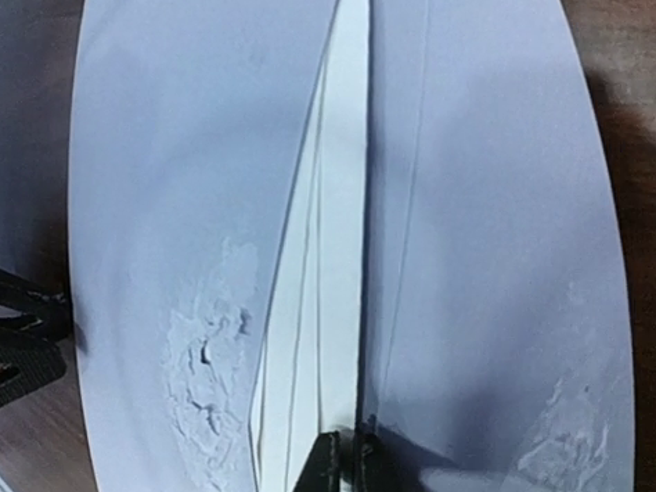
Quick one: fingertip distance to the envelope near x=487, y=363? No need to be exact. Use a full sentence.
The envelope near x=487, y=363 is located 0.04m from the end effector's fingertips.
